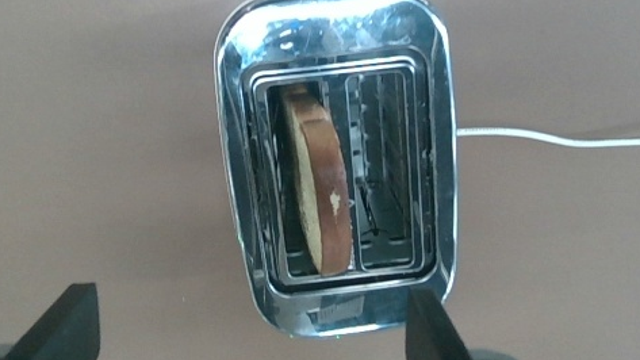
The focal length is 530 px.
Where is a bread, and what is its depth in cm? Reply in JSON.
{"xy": [317, 180], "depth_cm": 30.1}
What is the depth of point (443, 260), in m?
0.371
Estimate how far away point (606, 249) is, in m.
0.571
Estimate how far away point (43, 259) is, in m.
0.563
